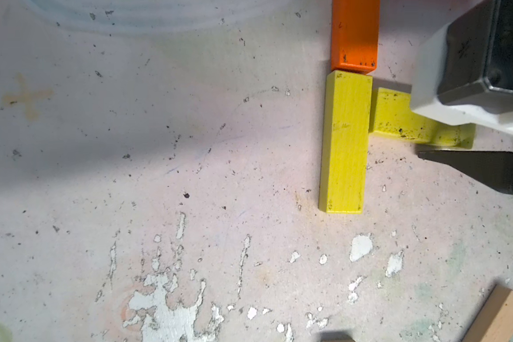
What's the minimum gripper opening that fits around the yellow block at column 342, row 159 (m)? roughly 0.032 metres
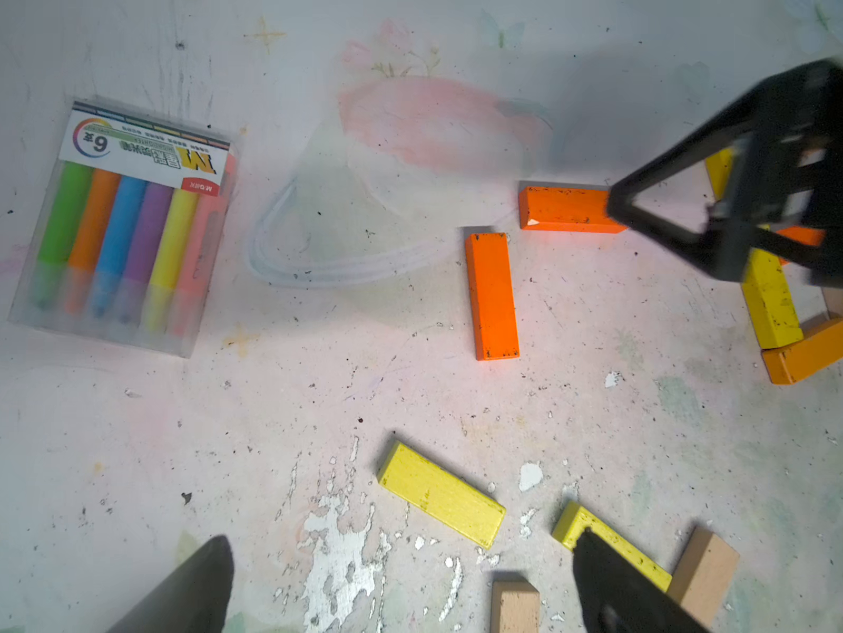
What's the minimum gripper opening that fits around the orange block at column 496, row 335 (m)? roughly 0.032 metres
